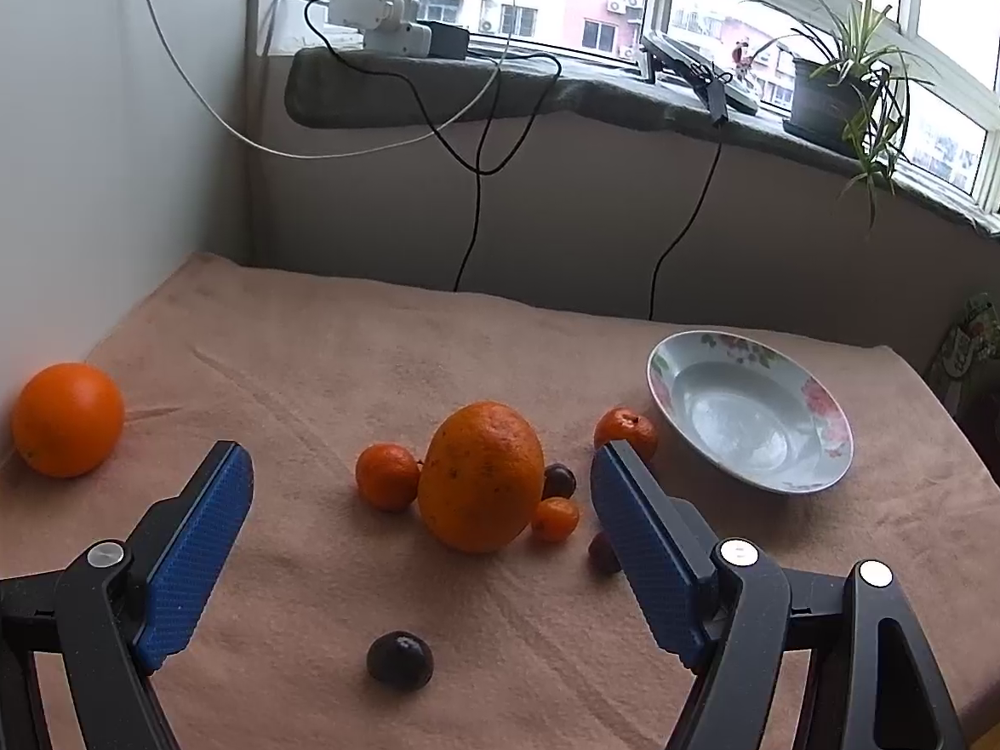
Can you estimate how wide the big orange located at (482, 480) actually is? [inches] approx. 2.2 in
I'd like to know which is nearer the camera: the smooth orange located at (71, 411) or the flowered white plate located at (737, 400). the smooth orange
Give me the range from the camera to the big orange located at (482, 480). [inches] approx. 8.8 in
